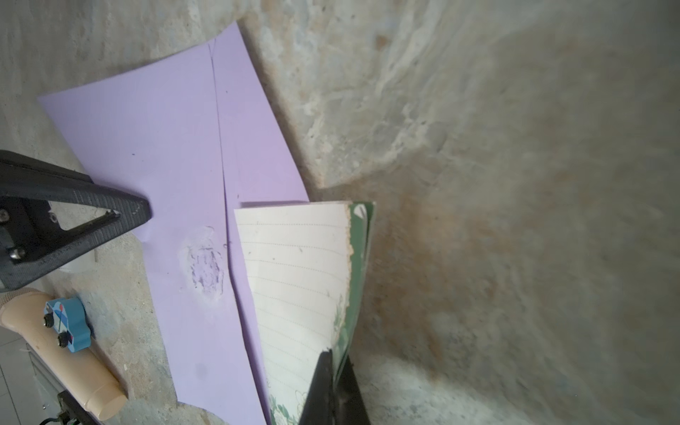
Prompt: How far is the purple envelope at (165,147) from where the picture was taken? (Unit: cm)
Response: around 14.3 centimeters

Prompt: How far is the letter at (294,265) from where the picture was taken? (Unit: cm)
Response: around 10.7 centimeters

Prompt: How far is pixel (165,38) from where the picture was taken? (Unit: cm)
Response: around 12.9 centimeters

